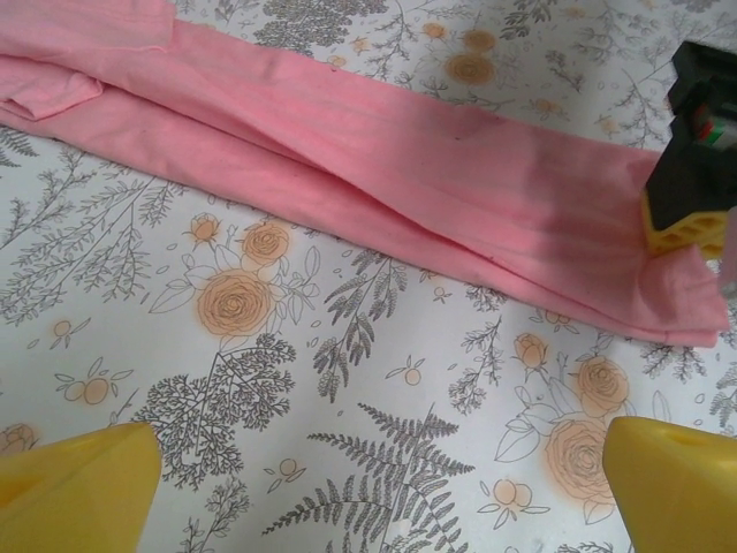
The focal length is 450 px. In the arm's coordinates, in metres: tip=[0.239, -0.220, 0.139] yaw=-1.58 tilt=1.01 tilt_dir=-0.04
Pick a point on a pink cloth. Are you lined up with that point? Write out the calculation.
Pink cloth: pixel (477, 196)
Spot straight below the gripper: (371, 502)
Gap right in the picture ≈ 0.068 m
Gap up in the picture ≈ 0.173 m
Picture right, in the arm's axes = (cos(yaw), sin(yaw)) = (cos(-1.58), sin(-1.58)) = (-0.009, -1.000)
Picture up, in the arm's axes = (-sin(yaw), cos(yaw)) = (1.000, -0.009)
Move = gap right * picture right + gap up * picture up = 0.068 * (-0.009, -1.000) + 0.173 * (1.000, -0.009) = (0.172, -0.070) m
New position = tip + move = (0.239, -0.220) + (0.172, -0.070) = (0.411, -0.290) m
Length of the move = sqrt(0.172^2 + (-0.070)^2) = 0.186 m
Lined up (within 0.02 m)? 0.186 >= 0.02, so no
